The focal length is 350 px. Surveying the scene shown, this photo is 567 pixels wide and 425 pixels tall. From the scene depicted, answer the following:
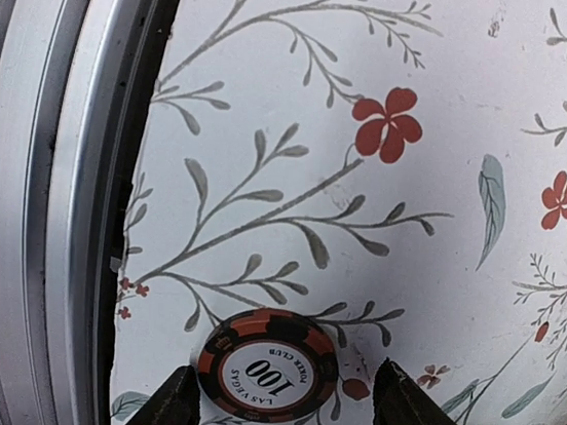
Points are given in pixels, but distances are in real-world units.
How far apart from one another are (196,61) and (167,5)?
1.8 cm

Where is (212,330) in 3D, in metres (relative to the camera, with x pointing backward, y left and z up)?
(-0.094, 0.020, -0.033)

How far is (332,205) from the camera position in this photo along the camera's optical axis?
0.085 meters

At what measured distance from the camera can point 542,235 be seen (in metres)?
0.088

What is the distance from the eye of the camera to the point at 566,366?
0.102m

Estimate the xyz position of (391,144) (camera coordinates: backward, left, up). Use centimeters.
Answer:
(-8.2, -2.6, 1.7)

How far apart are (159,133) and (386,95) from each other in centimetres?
5.6

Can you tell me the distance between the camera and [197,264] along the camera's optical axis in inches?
3.51

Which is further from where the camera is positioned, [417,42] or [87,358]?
[87,358]

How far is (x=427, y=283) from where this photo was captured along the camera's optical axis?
3.57 inches

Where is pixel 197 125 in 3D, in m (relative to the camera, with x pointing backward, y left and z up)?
(-0.081, 0.021, 0.021)

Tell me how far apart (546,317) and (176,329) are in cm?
12.3

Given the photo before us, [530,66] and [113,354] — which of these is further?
[113,354]

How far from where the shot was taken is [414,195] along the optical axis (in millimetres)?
85

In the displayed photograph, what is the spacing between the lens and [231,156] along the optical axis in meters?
0.082

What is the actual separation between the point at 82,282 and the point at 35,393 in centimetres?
6.6

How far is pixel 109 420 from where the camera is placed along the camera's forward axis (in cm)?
10.8

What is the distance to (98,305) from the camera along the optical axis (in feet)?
0.310

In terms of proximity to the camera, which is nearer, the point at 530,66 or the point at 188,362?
the point at 530,66

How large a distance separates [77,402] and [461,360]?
0.453 feet
